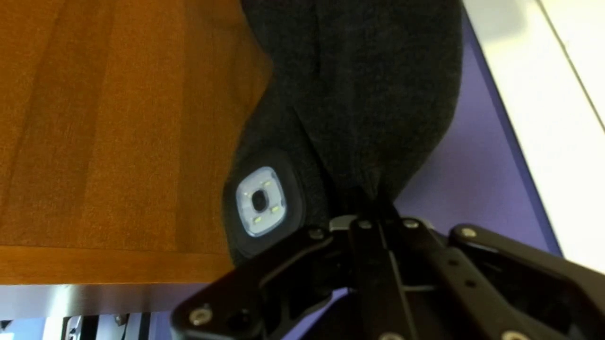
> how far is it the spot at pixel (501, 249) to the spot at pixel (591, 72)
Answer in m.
0.264m
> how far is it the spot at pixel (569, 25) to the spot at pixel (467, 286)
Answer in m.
0.317m
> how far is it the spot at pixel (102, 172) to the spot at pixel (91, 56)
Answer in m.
0.150m
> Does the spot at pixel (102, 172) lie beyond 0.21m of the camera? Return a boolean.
True
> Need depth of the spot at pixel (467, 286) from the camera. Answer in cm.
8.7cm
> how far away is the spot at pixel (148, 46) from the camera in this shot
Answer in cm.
46.4cm
